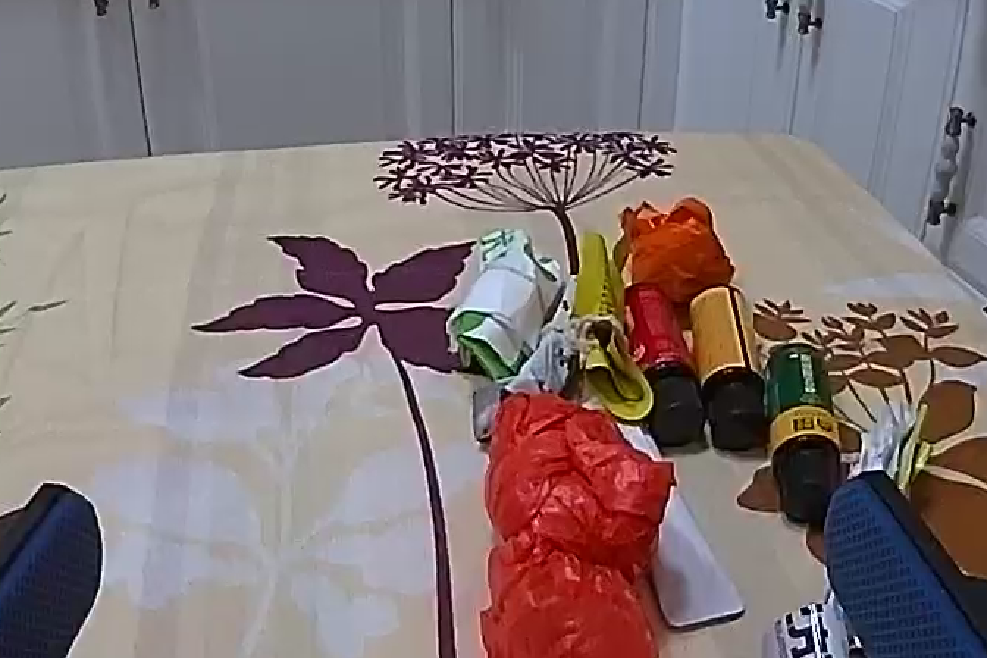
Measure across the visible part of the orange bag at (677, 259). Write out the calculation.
True size: about 4.1 cm
Edge pixels: (670, 209), (684, 308)
Size in the image = sqrt((684 - 670)^2 + (308 - 209)^2) = 100 px
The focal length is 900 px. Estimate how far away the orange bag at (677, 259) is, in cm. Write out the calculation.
Distance = focal length * true size / size in the image = 900 * 4.1 / 100 = 36.9 cm
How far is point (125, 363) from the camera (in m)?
0.341
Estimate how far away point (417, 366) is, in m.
0.342
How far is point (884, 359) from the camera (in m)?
0.331
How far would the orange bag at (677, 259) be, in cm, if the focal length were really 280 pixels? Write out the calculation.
Distance = focal length * true size / size in the image = 280 * 4.1 / 100 = 11.5 cm
